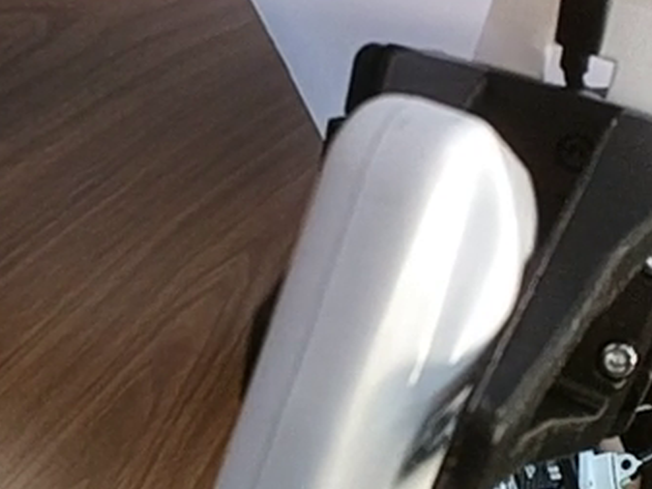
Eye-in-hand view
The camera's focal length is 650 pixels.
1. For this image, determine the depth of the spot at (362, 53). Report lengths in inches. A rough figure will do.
6 inches, roughly.
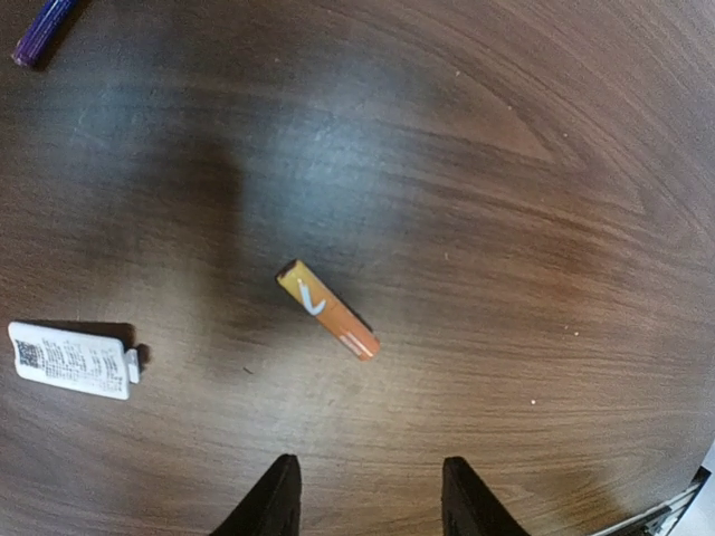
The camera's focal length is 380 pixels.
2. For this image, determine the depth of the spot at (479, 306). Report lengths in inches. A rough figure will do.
6 inches, roughly.
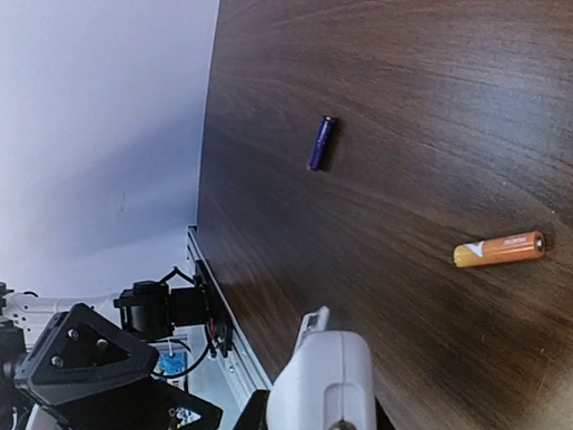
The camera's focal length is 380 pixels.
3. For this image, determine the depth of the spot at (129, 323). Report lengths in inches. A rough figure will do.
20 inches, roughly.
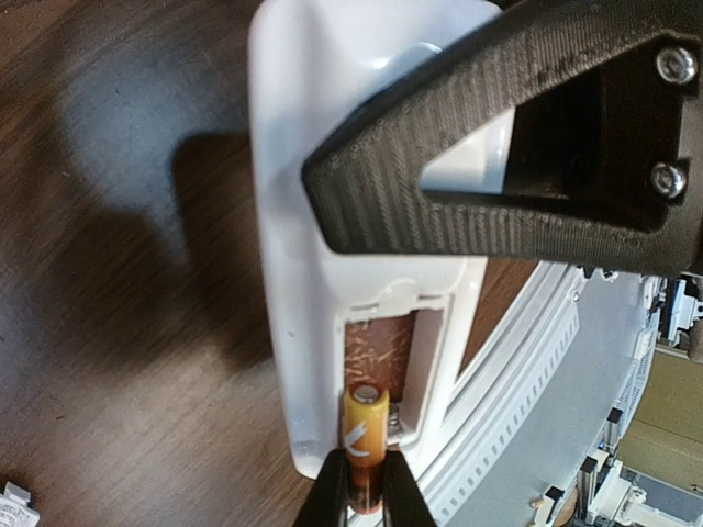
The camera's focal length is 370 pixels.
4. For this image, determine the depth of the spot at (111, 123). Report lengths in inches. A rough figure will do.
4 inches, roughly.
